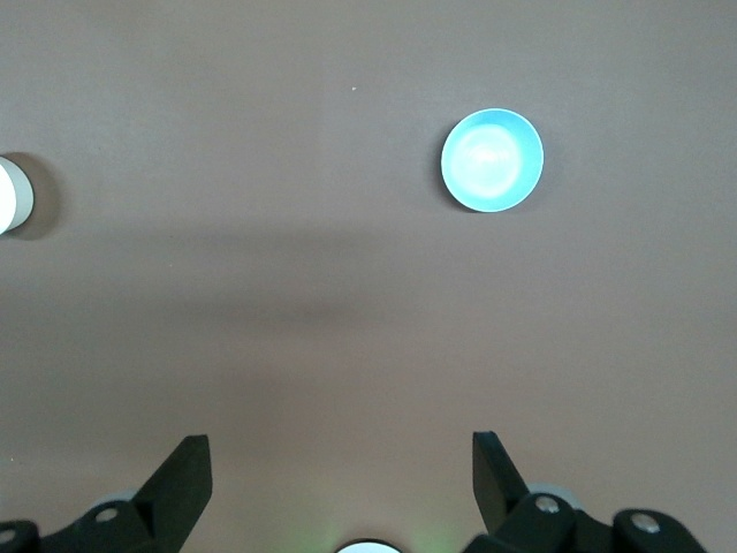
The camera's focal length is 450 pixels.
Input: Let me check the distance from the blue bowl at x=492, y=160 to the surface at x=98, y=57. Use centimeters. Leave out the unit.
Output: 52.2
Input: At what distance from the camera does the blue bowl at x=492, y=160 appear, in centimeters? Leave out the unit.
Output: 56.6
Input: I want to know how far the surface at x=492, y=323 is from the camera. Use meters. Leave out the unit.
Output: 0.618
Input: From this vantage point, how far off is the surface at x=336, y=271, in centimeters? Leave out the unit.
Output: 61.4
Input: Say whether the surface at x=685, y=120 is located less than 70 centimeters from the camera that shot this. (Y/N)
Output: Y
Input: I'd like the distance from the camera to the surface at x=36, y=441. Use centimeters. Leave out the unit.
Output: 70.6
